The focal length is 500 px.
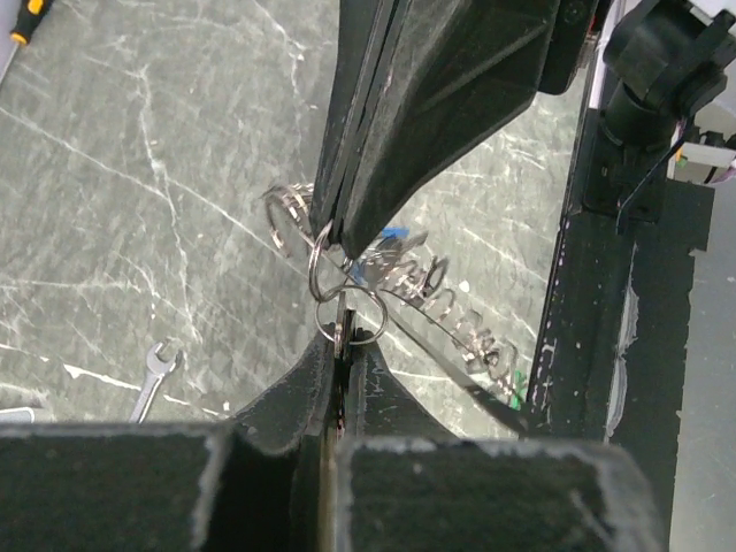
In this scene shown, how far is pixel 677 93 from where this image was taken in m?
0.37

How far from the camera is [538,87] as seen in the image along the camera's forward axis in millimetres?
151

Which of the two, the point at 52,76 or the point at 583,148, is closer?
the point at 583,148

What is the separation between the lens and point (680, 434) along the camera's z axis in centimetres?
39.4

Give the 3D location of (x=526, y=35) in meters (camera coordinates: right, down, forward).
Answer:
(0.041, -0.062, 0.127)

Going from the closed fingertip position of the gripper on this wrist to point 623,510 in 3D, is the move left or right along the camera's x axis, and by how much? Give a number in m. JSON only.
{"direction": "right", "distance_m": 0.021}

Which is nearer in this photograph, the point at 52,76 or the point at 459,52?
the point at 459,52

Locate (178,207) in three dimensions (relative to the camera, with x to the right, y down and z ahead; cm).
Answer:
(-20.2, -7.3, 53.2)

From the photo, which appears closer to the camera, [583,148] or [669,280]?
[669,280]

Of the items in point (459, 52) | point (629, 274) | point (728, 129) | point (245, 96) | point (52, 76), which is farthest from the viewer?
point (52, 76)

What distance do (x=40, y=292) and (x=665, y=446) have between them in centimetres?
60.7

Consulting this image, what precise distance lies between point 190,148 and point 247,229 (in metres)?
0.13

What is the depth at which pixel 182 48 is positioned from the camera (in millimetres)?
610

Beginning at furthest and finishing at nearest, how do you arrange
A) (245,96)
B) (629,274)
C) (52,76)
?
(52,76) > (245,96) > (629,274)

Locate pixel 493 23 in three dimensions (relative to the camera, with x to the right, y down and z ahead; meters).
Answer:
(0.032, -0.064, 0.125)

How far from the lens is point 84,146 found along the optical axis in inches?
22.74

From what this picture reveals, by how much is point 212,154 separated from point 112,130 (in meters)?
0.14

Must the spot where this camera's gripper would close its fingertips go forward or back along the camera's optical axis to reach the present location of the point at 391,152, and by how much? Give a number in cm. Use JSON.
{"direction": "back", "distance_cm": 3.7}

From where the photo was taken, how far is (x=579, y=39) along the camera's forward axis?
137mm

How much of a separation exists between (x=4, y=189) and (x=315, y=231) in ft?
2.02

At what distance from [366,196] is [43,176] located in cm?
59.8

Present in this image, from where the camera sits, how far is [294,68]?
0.58m

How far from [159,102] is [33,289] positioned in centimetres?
25.1

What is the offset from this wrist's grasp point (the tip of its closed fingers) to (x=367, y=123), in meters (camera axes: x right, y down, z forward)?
(0.005, -0.052, -0.039)

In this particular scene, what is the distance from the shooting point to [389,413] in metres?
0.08

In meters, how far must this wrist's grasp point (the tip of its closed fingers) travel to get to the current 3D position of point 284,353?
0.33

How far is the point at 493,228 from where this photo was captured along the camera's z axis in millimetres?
477
